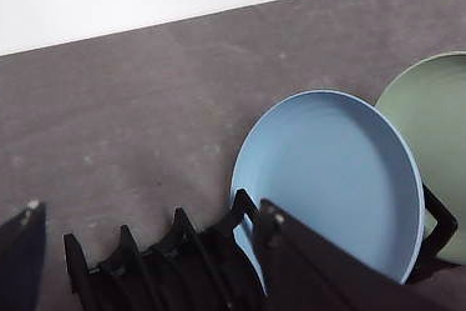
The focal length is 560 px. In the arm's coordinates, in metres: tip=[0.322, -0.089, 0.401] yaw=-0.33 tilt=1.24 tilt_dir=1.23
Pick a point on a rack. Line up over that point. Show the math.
Rack: at (167, 304)
Spot straight below the gripper: below the picture
Gap right in the picture ≈ 0.020 m
Gap up in the picture ≈ 0.198 m
Picture right, in the arm's axes = (cos(yaw), sin(yaw)) = (cos(-0.33), sin(-0.33)) = (0.946, -0.324)
Picture up, in the arm's axes = (-sin(yaw), cos(yaw)) = (0.324, 0.946)
Move = gap right · picture right + gap up · picture up = 0.020 · (0.946, -0.324) + 0.198 · (0.324, 0.946) = (0.083, 0.181) m
Target = tip + move = (0.322, -0.089) + (0.083, 0.181) = (0.405, 0.092) m
Length of the move = √(0.083² + 0.181²) = 0.199 m
Already lined up (within 0.02 m)? 0.199 ≥ 0.02, so no
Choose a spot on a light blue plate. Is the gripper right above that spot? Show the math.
Light blue plate: at (329, 180)
Spot straight below the gripper: below the picture
Gap right in the picture ≈ 0.167 m
Gap up in the picture ≈ 0.271 m
Picture right, in the arm's axes = (cos(yaw), sin(yaw)) = (cos(-0.33), sin(-0.33)) = (0.946, -0.324)
Picture up, in the arm's axes = (-sin(yaw), cos(yaw)) = (0.324, 0.946)
Move = gap right · picture right + gap up · picture up = 0.167 · (0.946, -0.324) + 0.271 · (0.324, 0.946) = (0.246, 0.202) m
Target = tip + move = (0.322, -0.089) + (0.246, 0.202) = (0.568, 0.113) m
Length of the move = √(0.246² + 0.202²) = 0.318 m
Lined up (within 0.02 m)? 0.318 ≥ 0.02, so no
